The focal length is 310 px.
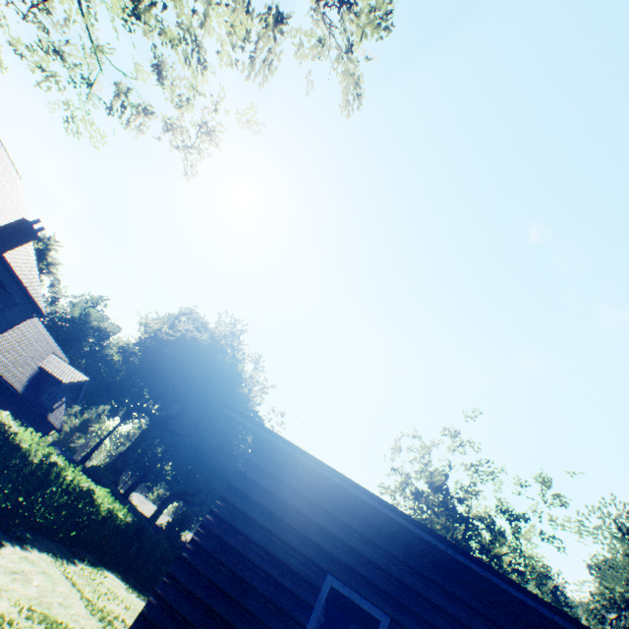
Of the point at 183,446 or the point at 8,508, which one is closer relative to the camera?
the point at 8,508

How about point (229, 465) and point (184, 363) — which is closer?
point (184, 363)

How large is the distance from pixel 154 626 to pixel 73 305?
248ft

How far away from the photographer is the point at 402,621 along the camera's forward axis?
4.59 meters

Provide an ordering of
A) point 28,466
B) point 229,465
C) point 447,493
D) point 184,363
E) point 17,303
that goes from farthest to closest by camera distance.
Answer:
point 229,465
point 184,363
point 447,493
point 17,303
point 28,466

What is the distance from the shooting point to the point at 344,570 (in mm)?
4898

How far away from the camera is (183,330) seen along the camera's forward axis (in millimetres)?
47406

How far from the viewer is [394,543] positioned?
5230 millimetres

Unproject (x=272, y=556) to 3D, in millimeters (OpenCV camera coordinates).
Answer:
(-649, 3764, 4887)

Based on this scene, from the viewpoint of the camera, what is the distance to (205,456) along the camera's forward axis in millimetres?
57000

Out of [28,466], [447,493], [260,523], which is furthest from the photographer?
[447,493]

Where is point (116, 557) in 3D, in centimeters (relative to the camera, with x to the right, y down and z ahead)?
(-1321, 1623, 2098)

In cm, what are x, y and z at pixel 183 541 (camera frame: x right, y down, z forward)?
(-2510, 4333, 6016)

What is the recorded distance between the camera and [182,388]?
155 feet

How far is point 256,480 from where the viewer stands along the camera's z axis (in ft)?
18.3

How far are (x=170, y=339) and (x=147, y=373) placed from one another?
7697mm

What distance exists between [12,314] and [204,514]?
6275 centimetres

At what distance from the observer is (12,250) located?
15.9 meters

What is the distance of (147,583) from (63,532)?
9.90 metres

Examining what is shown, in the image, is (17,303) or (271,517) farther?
(17,303)

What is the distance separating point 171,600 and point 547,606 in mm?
4953

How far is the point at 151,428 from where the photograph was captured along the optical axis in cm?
5119

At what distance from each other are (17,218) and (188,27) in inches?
762
